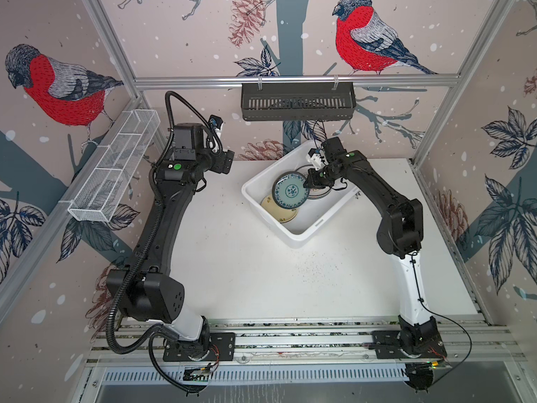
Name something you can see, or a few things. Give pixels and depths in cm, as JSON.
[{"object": "white wire mesh basket", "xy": [102, 194], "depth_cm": 72.5}]
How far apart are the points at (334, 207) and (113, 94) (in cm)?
84.4
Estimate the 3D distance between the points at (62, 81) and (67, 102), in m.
0.06
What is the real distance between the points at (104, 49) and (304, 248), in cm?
95.3
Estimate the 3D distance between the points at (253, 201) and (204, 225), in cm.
25.1
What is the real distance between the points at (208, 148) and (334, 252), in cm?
59.0
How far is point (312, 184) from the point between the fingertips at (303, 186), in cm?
11.4
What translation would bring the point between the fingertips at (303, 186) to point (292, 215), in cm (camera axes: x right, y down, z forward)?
-4.0, 11.6, 3.6
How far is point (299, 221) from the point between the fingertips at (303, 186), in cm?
14.3
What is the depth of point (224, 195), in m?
1.12
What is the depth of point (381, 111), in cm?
108.1
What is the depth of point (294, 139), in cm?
118.9
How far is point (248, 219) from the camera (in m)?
1.04
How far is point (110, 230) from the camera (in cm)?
85.3
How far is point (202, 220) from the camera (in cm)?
101.4
